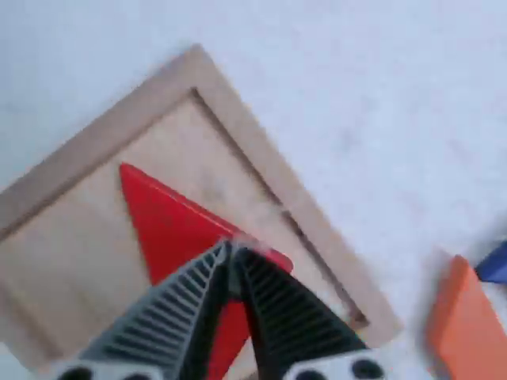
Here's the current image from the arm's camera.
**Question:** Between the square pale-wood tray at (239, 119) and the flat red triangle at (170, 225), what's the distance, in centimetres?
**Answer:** Best guess: 4.3 cm.

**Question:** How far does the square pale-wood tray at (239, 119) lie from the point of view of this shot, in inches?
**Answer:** The camera is 4.5 in from the square pale-wood tray at (239, 119).

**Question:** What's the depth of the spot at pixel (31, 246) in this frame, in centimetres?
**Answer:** About 12.5 cm.

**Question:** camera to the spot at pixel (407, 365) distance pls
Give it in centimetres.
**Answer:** Estimated at 14.1 cm.

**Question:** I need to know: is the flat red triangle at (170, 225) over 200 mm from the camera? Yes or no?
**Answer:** no

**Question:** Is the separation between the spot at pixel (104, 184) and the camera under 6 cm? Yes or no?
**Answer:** no

